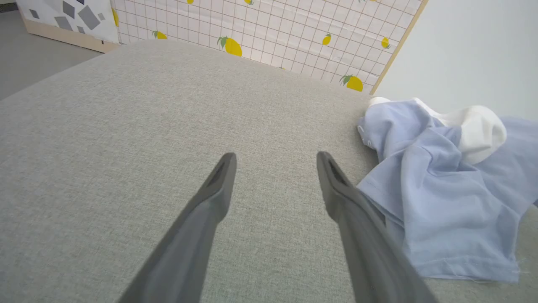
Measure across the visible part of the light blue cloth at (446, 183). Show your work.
Actual size ≈ 15.3 cm
Endpoints: (441, 277), (450, 127)
Apparent size = sqrt((450 - 441)^2 + (277 - 127)^2) = 150 px
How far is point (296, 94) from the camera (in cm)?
35.3
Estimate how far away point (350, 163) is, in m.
0.25
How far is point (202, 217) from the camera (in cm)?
7.0
